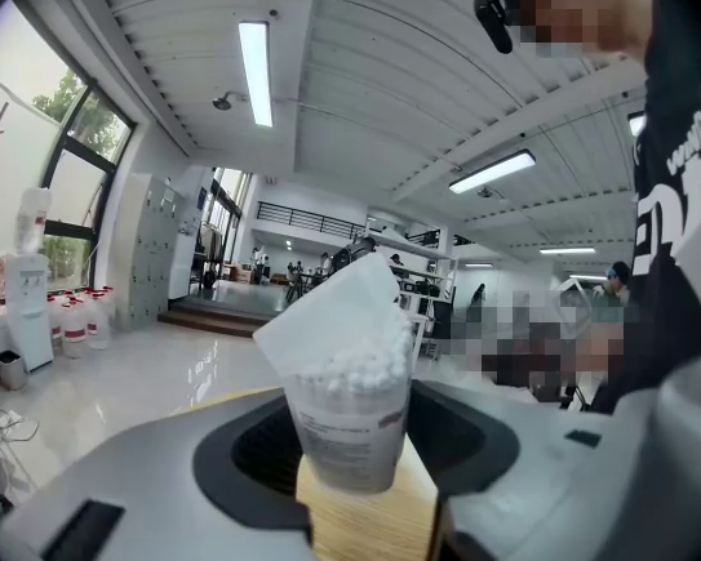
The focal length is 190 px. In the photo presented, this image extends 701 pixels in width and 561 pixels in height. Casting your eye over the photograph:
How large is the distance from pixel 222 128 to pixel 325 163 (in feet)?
5.753

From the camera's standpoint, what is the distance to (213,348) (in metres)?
1.949

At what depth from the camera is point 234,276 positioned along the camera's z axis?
6.599 m

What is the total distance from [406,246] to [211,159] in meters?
3.973

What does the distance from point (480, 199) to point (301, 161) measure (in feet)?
10.793

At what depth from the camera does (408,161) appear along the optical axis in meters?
2.626

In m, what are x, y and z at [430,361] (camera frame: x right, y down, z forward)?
(1.312, 1.331, 2.898)

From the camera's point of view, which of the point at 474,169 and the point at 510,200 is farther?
the point at 510,200

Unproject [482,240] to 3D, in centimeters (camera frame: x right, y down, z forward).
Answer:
(334.8, -105.0, 436.7)

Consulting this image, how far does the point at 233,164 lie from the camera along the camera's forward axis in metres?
2.921

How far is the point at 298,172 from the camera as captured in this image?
332.7cm

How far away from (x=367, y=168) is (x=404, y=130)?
111.6cm

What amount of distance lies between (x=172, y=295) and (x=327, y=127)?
11.113ft

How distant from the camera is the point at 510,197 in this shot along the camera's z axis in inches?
103.33

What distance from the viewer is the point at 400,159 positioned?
2.614 meters

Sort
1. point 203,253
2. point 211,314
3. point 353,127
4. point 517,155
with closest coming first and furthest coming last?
1. point 517,155
2. point 353,127
3. point 211,314
4. point 203,253

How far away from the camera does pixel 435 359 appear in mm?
3048

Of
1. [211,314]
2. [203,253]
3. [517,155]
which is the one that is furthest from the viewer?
[203,253]

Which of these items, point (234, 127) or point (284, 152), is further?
point (284, 152)

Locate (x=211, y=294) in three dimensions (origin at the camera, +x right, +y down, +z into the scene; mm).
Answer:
(-2888, 272, 3543)

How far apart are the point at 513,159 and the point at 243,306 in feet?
14.598

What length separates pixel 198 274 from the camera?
12.222 ft
